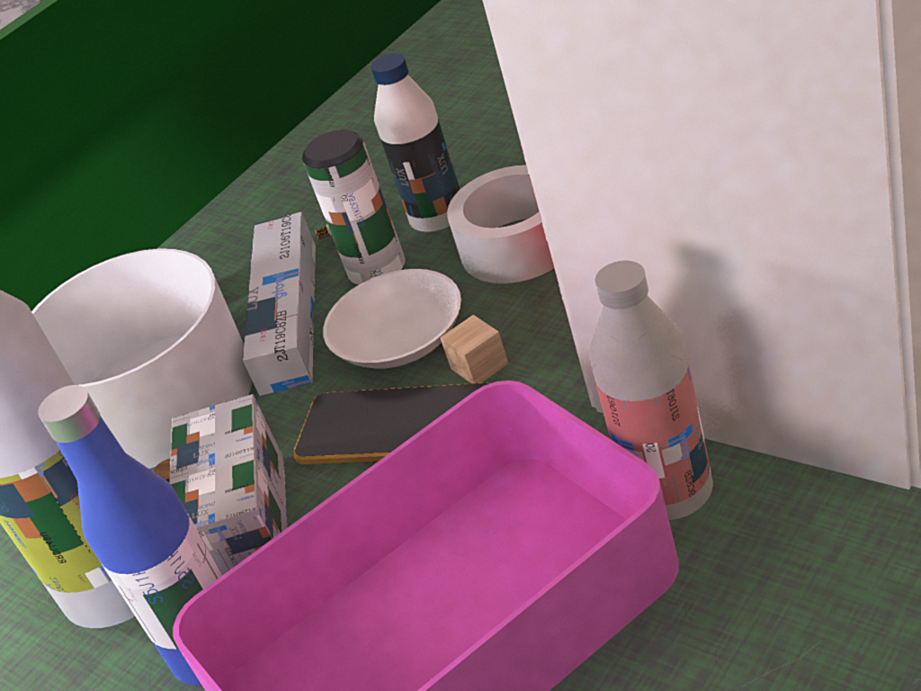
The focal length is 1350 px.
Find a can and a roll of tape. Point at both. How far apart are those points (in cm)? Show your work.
Can: at (353, 205), depth ≈ 112.4 cm
Roll of tape: at (504, 245), depth ≈ 111.0 cm
Offset in the image plane ≈ 13.0 cm
Depth offset = 112.4 - 111.0 = 1.4 cm
Distance = sqrt(offset in the image plane^2 + depth offset^2) = sqrt(13.0^2 + 1.4^2) = 13.1 cm
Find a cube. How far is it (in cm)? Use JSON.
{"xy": [474, 350], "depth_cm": 103.0}
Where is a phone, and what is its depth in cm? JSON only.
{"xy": [371, 421], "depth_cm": 103.5}
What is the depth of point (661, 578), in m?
0.843
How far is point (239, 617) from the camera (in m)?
0.872
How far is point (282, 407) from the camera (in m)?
1.089
